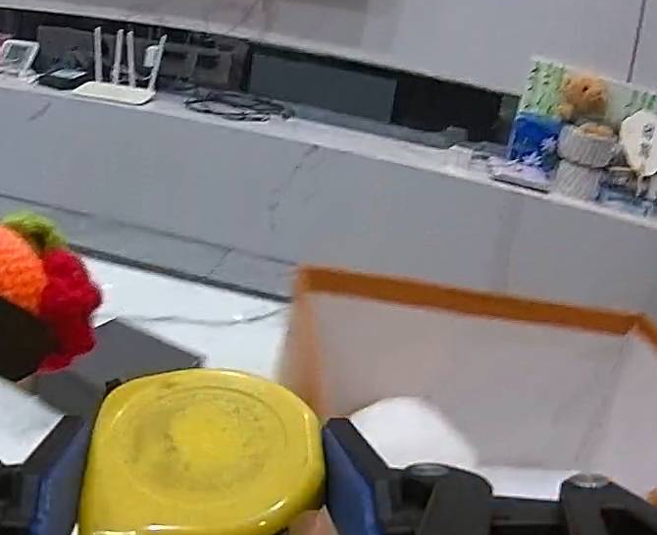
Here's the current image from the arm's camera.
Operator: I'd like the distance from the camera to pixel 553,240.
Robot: Somewhere near 1.6 m.
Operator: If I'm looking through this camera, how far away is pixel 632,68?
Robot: Close to 1.7 m.
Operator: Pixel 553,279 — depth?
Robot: Pixel 553,279 sits about 1.7 m away.
